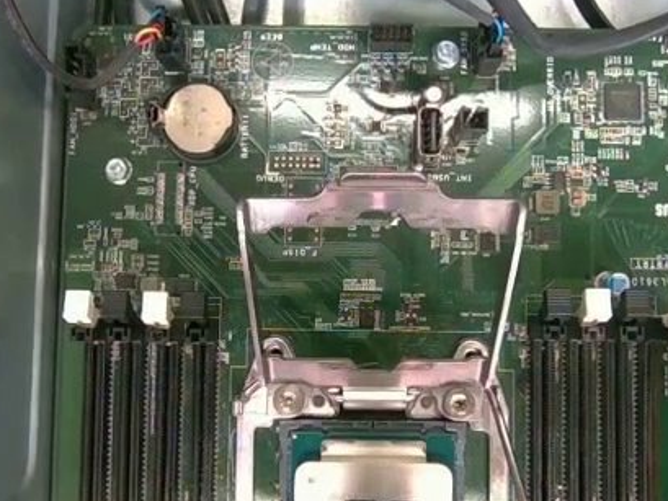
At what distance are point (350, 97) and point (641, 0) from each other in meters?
0.100

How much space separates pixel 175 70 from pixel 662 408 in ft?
0.544

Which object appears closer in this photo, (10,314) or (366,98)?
(10,314)

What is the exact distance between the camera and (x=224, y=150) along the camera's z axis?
7.43 inches

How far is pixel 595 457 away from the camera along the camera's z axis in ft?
0.574

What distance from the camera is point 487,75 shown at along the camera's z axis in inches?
7.50

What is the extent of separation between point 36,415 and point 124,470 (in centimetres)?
2.8

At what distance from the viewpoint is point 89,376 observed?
18.0cm

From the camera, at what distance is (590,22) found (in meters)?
0.199

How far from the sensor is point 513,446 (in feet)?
0.580

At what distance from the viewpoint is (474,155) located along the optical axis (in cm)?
18.8

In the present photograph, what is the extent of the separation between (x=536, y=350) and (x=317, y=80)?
0.326ft

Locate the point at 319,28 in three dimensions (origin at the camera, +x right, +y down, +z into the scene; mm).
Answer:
(-4, -65, 193)

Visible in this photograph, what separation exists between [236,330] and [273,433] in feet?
0.100

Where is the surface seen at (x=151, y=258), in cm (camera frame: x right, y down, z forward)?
(-5.2, 0.2, 18.7)

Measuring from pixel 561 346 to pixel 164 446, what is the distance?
114mm

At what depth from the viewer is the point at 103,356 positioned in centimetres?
18.0

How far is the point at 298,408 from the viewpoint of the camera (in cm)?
17.6

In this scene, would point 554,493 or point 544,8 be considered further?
point 544,8

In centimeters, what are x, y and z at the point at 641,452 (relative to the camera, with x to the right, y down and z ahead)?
(8.4, 5.6, 17.3)

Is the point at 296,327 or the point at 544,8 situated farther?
the point at 544,8
